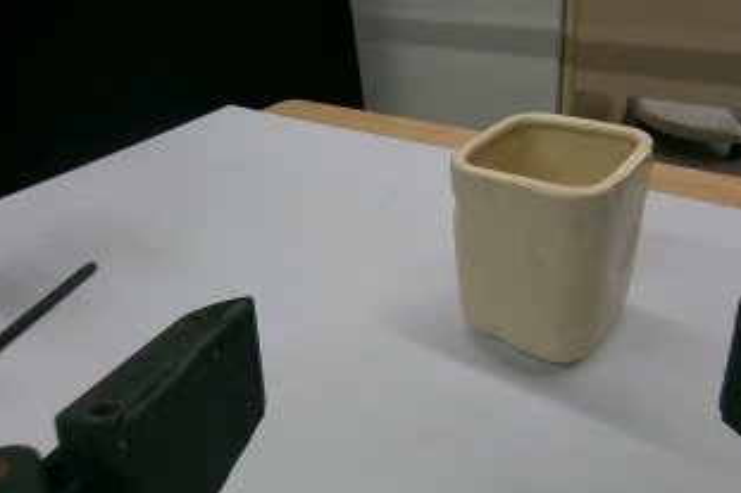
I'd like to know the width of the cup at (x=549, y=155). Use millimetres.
93 millimetres
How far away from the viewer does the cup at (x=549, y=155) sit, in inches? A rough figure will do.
11 inches
